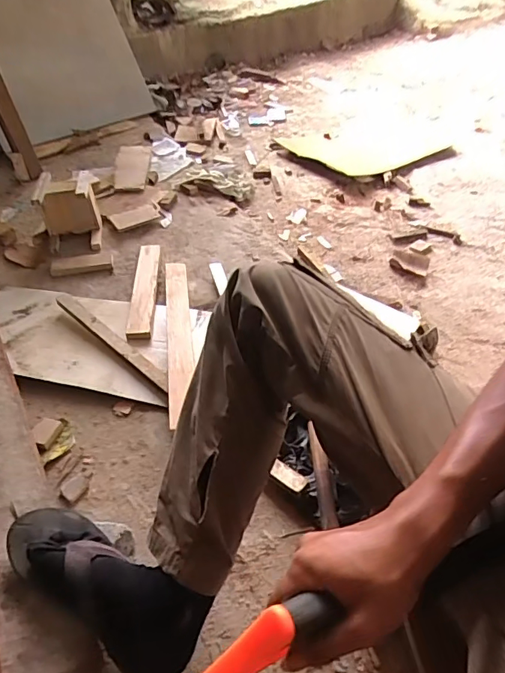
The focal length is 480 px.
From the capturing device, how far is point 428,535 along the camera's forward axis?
338 millimetres

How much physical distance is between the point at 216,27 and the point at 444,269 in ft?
6.533

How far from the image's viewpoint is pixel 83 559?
22.47 inches

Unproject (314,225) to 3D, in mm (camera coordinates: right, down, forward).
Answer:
(186, -335, 1450)

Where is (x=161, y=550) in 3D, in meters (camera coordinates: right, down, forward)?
(-0.110, 0.258, 0.571)

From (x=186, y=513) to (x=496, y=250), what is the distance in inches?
47.09

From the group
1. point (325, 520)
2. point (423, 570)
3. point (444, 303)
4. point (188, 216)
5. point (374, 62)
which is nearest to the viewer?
point (423, 570)

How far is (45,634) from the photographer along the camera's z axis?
1.821ft

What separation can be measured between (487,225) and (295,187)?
1.989 feet

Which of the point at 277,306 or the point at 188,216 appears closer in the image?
the point at 277,306

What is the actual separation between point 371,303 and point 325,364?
2.348ft

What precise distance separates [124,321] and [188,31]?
194.5 cm

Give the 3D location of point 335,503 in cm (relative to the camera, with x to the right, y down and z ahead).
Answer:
(13.1, 26.2, 75.2)

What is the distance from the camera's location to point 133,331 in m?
1.012

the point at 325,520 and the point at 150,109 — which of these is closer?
the point at 325,520

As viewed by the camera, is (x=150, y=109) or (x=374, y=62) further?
(x=374, y=62)

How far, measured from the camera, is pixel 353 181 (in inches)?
63.87

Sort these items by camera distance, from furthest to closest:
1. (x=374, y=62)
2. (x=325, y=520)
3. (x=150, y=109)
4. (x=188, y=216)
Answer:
(x=374, y=62) → (x=150, y=109) → (x=188, y=216) → (x=325, y=520)

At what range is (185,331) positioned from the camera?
102.9 cm

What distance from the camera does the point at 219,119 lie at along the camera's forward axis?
1961 millimetres

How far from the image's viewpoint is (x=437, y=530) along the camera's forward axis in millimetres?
339

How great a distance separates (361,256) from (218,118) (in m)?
1.015

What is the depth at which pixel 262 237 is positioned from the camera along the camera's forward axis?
1.354 m
